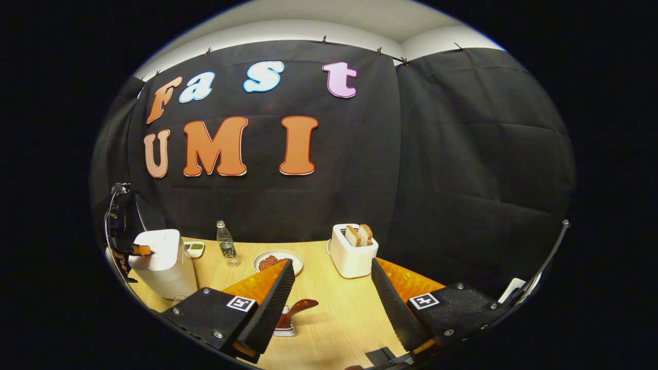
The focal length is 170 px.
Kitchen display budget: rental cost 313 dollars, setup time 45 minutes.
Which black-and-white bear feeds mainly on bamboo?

The giant panda feeds mainly on bamboo.

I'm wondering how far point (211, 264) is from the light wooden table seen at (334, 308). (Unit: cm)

55.0 cm.

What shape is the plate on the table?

The plate is round.

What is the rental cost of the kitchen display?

The rental cost is 313 dollars.

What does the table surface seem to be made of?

The table surface seems to be made of wood.

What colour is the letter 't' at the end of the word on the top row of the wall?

Pinkish purple

